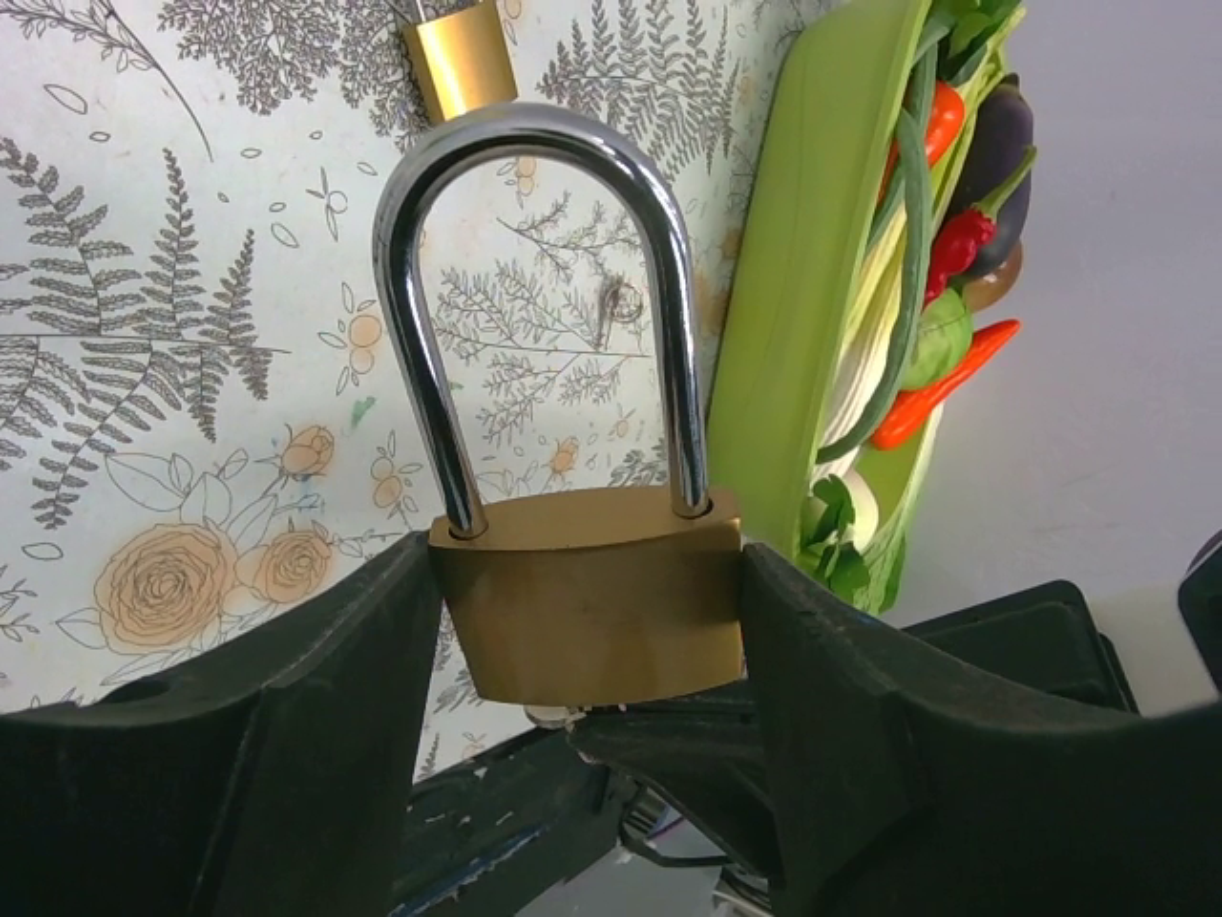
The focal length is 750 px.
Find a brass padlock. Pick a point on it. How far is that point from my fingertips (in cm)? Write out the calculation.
Where the fingertips would meet: pixel (589, 556), depth: about 14.9 cm
Brass padlock: pixel (592, 597), depth: about 13.6 cm
Ahead = object depth - fingertip depth = 13.6 - 14.9 = -1.3 cm
Right of the fingertips: about 0.1 cm
Down from the fingertips: about 0.6 cm
Distance = sqrt(ahead^2 + right^2 + down^2) = sqrt((-1.3)^2 + 0.1^2 + 0.6^2) = 1.4 cm
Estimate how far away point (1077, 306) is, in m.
0.656
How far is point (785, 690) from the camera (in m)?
0.112
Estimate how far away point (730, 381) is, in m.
0.444
